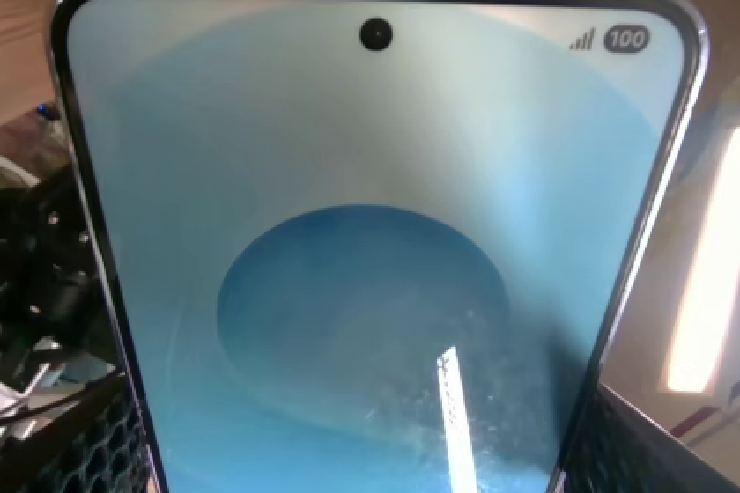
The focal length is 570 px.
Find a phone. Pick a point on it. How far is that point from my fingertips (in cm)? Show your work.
Where the fingertips would meet: at (354, 406), depth ≈ 9.5 cm
Phone: at (372, 148), depth ≈ 6.8 cm
Ahead = object depth − fingertip depth = 6.8 − 9.5 = -2.7 cm
Right of the fingertips ≈ 0.2 cm
Down from the fingertips ≈ -4.0 cm
Distance = √(ahead² + right² + down²) = √((-2.7)² + 0.2² + (-4.0)²) = 4.8 cm
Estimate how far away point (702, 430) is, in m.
2.805
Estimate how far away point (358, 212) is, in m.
0.072
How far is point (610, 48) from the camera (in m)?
0.063
